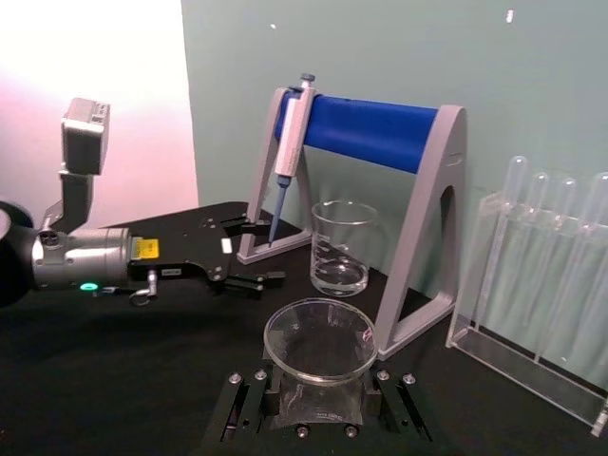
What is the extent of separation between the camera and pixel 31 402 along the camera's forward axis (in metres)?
0.35

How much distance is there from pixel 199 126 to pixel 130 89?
18.5cm

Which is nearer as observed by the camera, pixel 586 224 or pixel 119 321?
pixel 586 224

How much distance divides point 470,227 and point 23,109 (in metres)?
0.91

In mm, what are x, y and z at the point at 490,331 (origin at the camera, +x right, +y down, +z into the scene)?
(241, 131, 474)

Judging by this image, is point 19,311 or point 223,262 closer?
point 223,262

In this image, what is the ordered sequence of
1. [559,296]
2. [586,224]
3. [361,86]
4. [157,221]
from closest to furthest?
1. [586,224]
2. [559,296]
3. [361,86]
4. [157,221]

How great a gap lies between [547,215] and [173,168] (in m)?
0.93

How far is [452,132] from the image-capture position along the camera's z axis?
0.36 meters

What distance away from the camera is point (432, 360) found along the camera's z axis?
42.3 cm

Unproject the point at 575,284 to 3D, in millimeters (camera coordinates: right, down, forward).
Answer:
(285, 59, 386)

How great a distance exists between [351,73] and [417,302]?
1.152ft

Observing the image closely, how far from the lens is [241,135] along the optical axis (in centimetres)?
84.9

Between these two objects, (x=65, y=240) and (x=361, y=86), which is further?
(x=361, y=86)

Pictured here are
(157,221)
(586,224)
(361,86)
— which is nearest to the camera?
(586,224)

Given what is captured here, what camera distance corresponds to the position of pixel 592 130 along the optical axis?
0.35 meters

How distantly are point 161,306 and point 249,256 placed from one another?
16.4 centimetres

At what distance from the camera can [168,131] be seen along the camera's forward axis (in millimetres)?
1003

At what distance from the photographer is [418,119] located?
388 mm

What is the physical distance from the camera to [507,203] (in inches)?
14.74

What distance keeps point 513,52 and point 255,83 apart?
19.77 inches

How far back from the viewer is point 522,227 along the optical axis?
0.41 meters

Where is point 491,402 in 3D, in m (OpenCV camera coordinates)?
(0.190, 0.175, 0.372)
